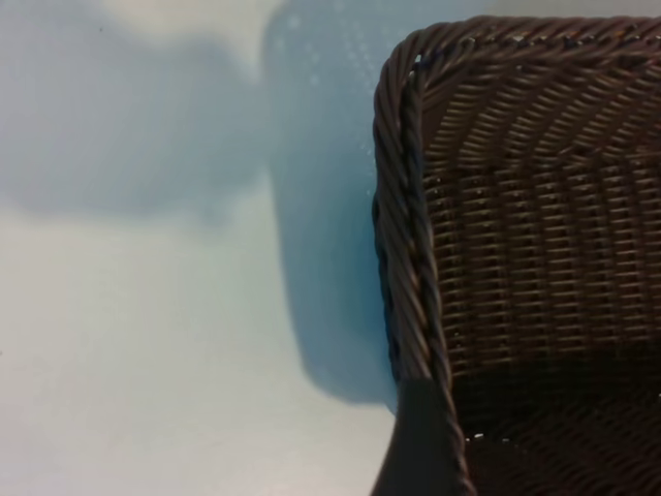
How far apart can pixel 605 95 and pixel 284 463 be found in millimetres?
186

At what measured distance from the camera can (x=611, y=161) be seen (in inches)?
9.54

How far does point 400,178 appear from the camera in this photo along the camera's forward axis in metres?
0.15

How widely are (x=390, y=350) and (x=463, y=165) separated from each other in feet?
0.27

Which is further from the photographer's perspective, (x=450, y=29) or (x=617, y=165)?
(x=617, y=165)

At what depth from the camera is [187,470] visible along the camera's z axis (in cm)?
19.8

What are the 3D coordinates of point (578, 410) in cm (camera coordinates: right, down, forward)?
(10.2, 7.5, 22.8)

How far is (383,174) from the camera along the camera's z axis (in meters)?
0.16

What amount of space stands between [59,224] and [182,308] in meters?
0.05

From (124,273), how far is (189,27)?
10.0 centimetres

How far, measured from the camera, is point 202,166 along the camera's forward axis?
0.21m

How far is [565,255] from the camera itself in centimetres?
23.5

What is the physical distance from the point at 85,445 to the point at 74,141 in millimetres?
109

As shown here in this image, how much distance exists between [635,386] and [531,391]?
5.0 cm

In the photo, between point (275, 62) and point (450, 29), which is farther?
point (275, 62)

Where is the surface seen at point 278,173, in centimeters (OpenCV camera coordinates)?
(-2.4, -2.5, 21.8)

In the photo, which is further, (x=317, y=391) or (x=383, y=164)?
(x=317, y=391)

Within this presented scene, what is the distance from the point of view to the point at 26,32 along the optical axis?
19.7 centimetres

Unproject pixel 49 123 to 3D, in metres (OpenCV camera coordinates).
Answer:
(-0.105, -0.040, 0.196)

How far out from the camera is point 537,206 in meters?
0.23

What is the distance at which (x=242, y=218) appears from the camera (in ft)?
0.70
